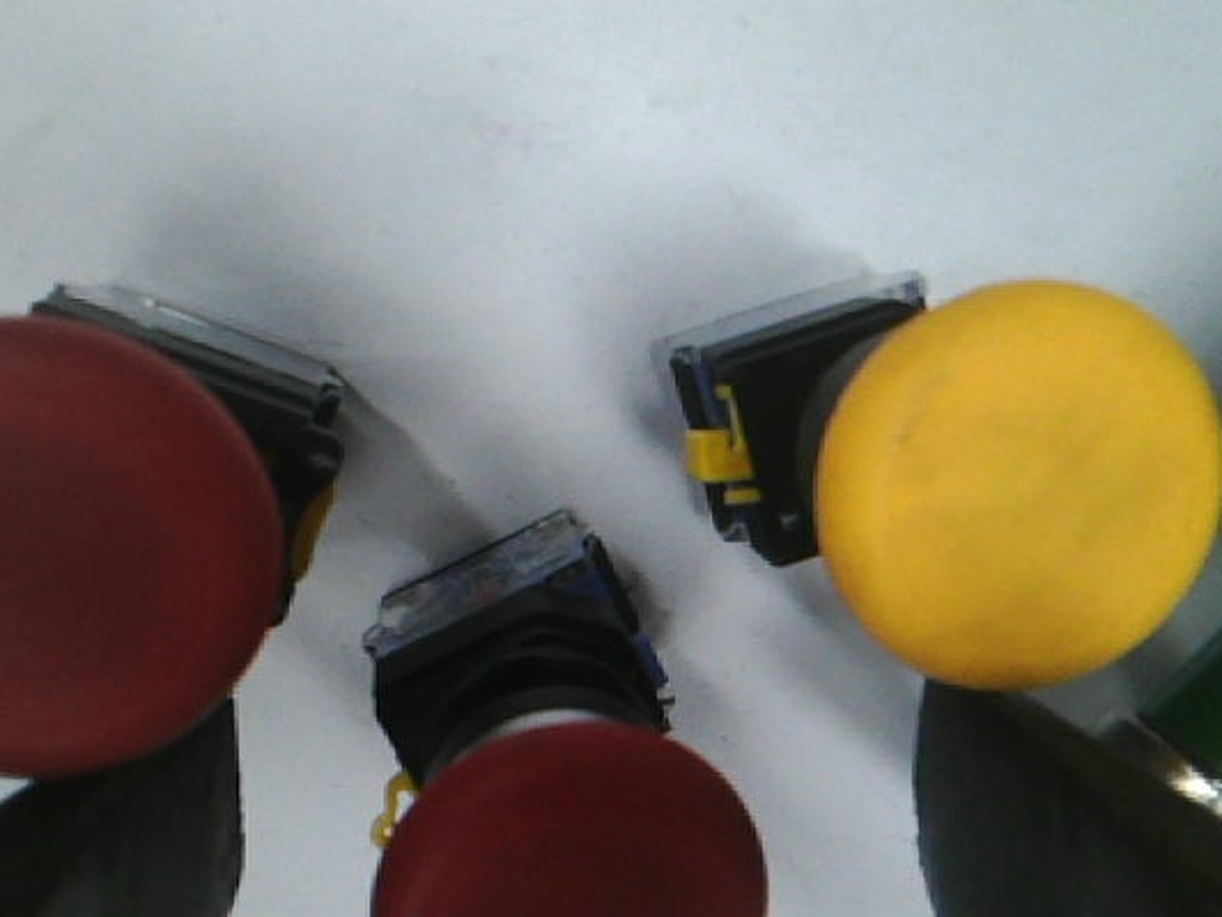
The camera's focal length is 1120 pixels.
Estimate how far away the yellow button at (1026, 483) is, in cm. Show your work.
Physical size ≈ 3.8 cm
Edge pixels: (830, 568), (1214, 403)
Size in pixels = sqrt((1214 - 830)^2 + (568 - 403)^2) = 418 px
Distance = focal length * physical size / size in pixels = 1120 * 3.8 / 418 = 10.2 cm
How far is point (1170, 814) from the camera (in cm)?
8.2
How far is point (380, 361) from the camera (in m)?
0.166
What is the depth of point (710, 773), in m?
0.108
